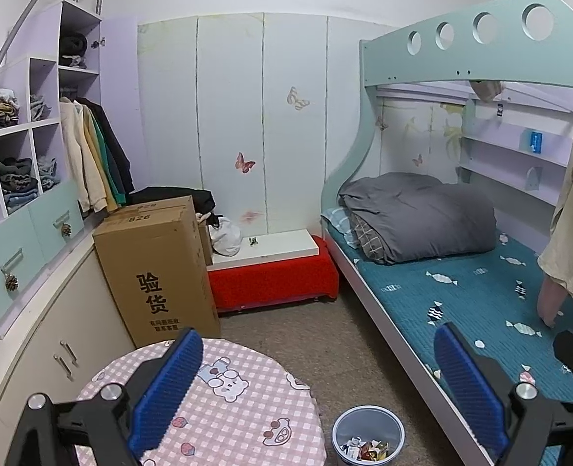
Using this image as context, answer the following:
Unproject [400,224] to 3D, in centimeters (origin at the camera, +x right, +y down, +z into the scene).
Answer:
(57.9, -4.5, 145.7)

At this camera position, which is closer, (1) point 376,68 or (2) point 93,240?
(2) point 93,240

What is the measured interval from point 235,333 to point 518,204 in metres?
2.05

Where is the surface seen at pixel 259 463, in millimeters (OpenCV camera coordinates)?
(-58, 392, 404)

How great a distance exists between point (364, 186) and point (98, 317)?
165.7 cm

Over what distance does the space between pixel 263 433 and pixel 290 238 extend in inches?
60.93

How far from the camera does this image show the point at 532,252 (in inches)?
56.95

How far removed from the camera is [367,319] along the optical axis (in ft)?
5.76

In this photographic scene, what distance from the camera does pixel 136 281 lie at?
4.085 feet

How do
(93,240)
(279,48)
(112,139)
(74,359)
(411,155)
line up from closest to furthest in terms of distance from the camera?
(74,359) → (93,240) → (112,139) → (279,48) → (411,155)

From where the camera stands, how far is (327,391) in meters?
1.29

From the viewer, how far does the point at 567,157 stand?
1087mm

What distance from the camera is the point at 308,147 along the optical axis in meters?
1.89

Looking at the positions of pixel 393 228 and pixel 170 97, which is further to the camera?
pixel 170 97

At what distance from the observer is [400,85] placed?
69.28 inches

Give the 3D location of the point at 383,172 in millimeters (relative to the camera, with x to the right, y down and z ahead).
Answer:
(680, -434, 2018)

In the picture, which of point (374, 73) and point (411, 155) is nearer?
point (374, 73)

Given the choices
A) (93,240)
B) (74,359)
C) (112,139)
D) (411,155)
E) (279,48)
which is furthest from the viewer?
(411,155)

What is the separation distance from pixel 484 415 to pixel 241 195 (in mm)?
1930

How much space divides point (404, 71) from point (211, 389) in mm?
1501

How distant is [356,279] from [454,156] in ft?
4.52

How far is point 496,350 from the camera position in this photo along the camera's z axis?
853 millimetres

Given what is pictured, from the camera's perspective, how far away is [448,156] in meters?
2.04
